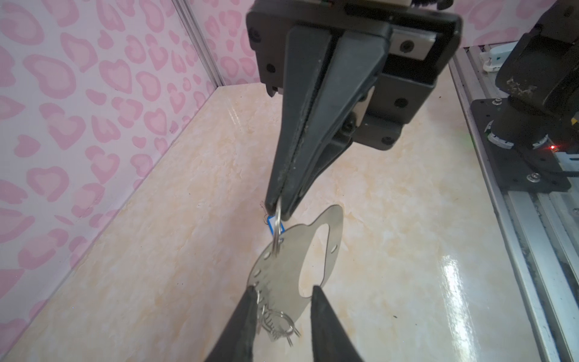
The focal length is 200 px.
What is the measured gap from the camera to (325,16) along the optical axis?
93 millimetres

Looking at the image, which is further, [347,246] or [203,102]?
[203,102]

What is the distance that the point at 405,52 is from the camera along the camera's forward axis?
99 millimetres

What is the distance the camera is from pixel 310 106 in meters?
0.09

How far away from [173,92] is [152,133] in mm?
143

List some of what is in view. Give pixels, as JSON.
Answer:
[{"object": "keyring", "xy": [272, 225]}]

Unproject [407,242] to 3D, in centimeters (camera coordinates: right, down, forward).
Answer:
(17.9, 8.1, 28.7)

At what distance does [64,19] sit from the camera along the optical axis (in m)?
0.40

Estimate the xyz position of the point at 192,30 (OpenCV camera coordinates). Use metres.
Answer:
(-0.288, -0.455, 0.656)

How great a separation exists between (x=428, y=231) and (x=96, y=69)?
0.71m

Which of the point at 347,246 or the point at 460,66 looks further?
the point at 460,66

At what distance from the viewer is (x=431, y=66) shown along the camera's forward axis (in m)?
0.10

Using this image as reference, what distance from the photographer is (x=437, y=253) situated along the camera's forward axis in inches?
10.60

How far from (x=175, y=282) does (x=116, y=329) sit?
4.04 inches

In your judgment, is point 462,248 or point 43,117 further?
point 43,117

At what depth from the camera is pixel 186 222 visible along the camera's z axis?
411 mm

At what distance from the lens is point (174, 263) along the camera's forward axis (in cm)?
36.1

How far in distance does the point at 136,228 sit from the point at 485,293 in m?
0.59
